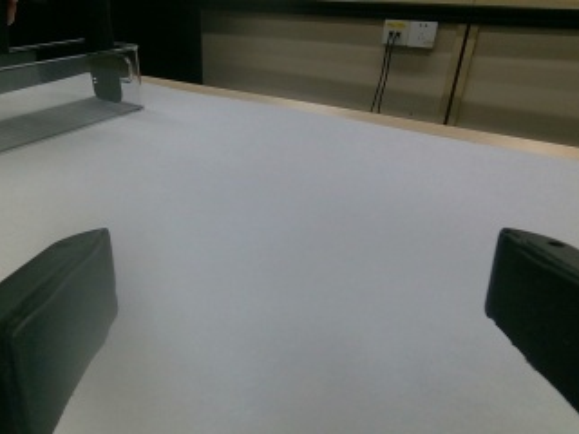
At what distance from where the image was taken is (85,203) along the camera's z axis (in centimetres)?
28.0

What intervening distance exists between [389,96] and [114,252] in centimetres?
144.1

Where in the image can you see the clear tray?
(0, 131)

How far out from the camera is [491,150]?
0.373m

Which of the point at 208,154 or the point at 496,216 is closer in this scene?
the point at 496,216

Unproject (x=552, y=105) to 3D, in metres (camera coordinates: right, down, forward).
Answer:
(0.860, -0.365, 1.334)

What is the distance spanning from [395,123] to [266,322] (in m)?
0.381

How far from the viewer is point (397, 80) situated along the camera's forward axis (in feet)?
4.811

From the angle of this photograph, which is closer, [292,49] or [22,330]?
[22,330]

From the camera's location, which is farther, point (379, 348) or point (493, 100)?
point (493, 100)

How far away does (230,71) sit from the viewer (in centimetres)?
173.0

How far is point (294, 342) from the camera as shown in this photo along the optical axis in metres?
0.181

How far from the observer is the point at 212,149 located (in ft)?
1.211

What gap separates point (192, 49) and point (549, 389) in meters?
1.469

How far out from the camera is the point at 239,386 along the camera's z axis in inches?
6.32

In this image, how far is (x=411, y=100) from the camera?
148.3 cm

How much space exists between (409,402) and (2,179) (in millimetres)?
337

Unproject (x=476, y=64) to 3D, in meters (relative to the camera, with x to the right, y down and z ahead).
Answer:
(0.630, -0.517, 1.360)
